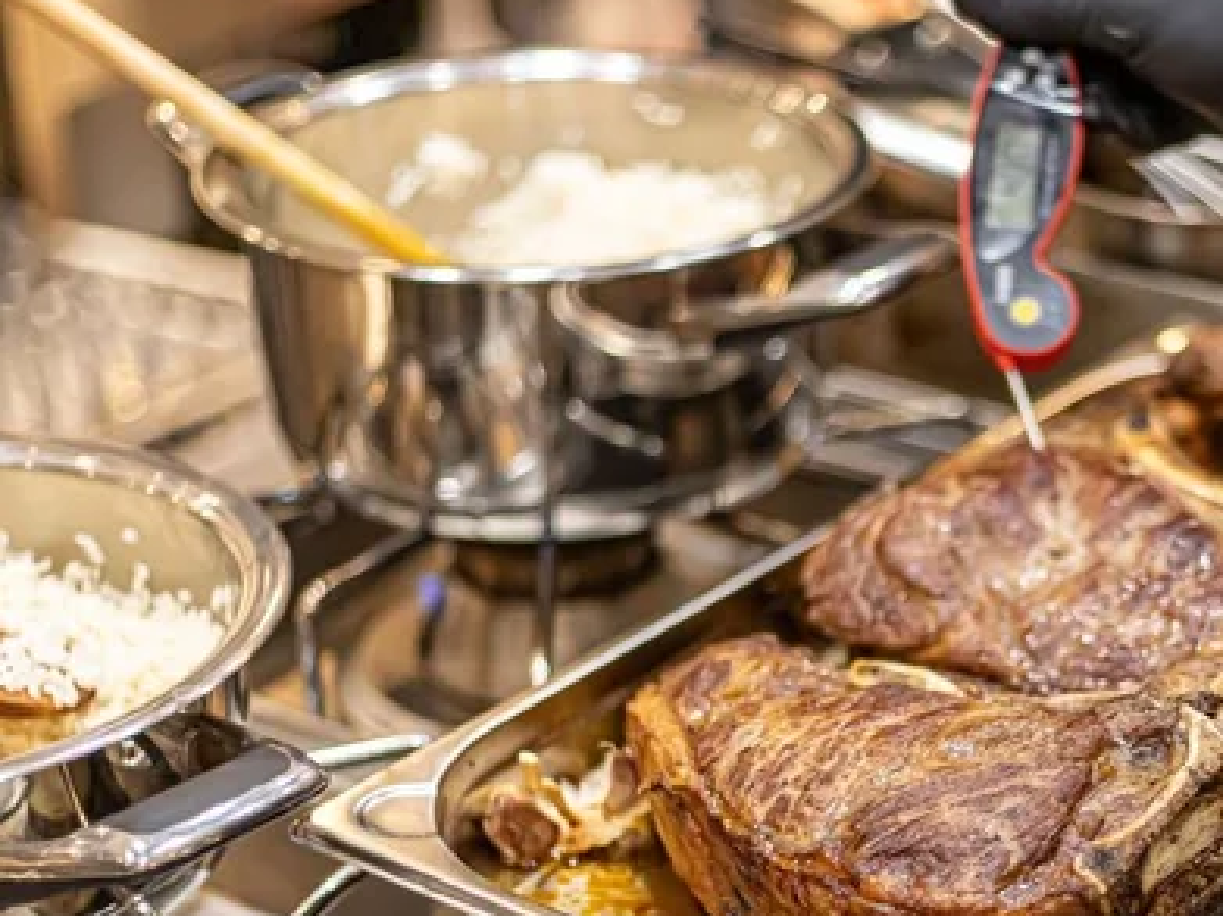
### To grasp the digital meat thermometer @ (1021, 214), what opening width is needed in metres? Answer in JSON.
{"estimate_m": 0.05}

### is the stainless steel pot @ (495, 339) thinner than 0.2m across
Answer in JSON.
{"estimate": false}

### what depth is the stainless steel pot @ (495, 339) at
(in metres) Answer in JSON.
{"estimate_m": 1.53}

